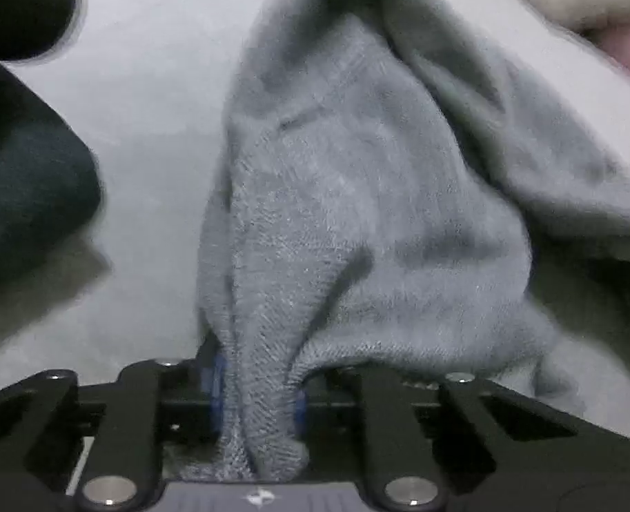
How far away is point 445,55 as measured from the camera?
0.18m

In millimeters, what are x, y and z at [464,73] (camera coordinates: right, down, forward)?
(59, -68, 182)

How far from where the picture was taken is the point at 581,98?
16.56 inches

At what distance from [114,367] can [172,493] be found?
0.383ft

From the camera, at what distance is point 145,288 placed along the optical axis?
191 mm

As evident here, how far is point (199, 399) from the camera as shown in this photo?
9.7cm

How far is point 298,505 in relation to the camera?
6.1 centimetres

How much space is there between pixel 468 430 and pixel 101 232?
17.3cm

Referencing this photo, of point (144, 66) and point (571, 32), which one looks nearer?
point (144, 66)

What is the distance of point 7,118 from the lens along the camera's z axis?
0.16 meters

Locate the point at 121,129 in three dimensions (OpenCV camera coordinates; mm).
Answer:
(-102, -67, 253)

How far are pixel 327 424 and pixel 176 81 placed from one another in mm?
255

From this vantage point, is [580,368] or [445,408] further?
[580,368]

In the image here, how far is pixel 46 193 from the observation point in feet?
0.52

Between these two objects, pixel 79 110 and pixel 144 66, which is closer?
pixel 79 110

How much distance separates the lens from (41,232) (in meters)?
0.16

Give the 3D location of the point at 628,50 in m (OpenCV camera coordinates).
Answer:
(0.406, -0.246, 0.524)

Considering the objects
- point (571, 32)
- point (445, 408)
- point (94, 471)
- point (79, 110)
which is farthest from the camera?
point (571, 32)

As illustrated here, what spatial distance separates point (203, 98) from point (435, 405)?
0.798 ft

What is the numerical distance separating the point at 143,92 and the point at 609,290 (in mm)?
279

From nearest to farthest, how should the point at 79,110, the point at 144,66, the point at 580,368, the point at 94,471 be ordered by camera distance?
the point at 94,471
the point at 580,368
the point at 79,110
the point at 144,66

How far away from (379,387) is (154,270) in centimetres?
12.6

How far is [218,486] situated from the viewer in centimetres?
6.4
